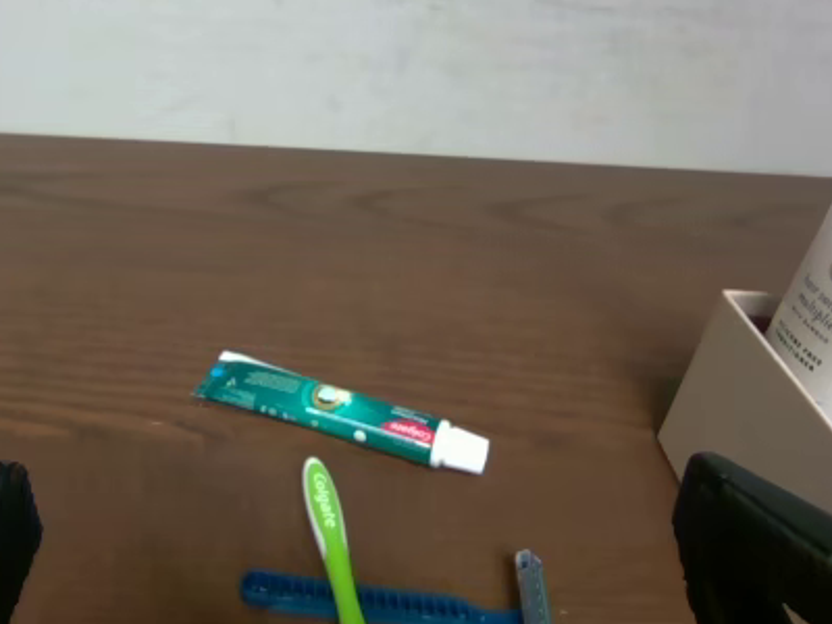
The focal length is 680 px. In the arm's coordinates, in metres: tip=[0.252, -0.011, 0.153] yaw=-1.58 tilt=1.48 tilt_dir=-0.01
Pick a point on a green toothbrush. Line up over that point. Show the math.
Green toothbrush: pixel (319, 483)
Where the gripper would land: below the picture
Offset right in the picture ≈ 0.005 m
Offset up in the picture ≈ 0.127 m
Picture right, in the arm's axes = (cos(yaw), sin(yaw)) = (cos(-1.58), sin(-1.58)) = (-0.009, -1.000)
Picture up, in the arm's axes = (-sin(yaw), cos(yaw)) = (1.000, -0.009)
Move = offset right * picture right + offset up * picture up = 0.005 * (-0.009, -1.000) + 0.127 * (1.000, -0.009) = (0.127, -0.006) m
New position = tip + move = (0.252, -0.011) + (0.127, -0.006) = (0.379, -0.017) m
Length of the move = sqrt(0.127^2 + (-0.006)^2) = 0.127 m
Lined up already (within 0.02 m)? 0.127 >= 0.02, so no
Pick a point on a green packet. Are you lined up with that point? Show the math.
Green packet: pixel (248, 385)
Where the gripper would land: below the picture
Offset right in the picture ≈ -0.032 m
Offset up in the picture ≈ 0.188 m
Picture right, in the arm's axes = (cos(yaw), sin(yaw)) = (cos(-1.58), sin(-1.58)) = (-0.009, -1.000)
Picture up, in the arm's axes = (-sin(yaw), cos(yaw)) = (1.000, -0.009)
Move = offset right * picture right + offset up * picture up = -0.032 * (-0.009, -1.000) + 0.188 * (1.000, -0.009) = (0.188, 0.030) m
New position = tip + move = (0.252, -0.011) + (0.188, 0.030) = (0.440, 0.019) m
Length of the move = sqrt(0.188^2 + 0.030^2) = 0.190 m
Lined up (within 0.02 m)? 0.190 >= 0.02, so no
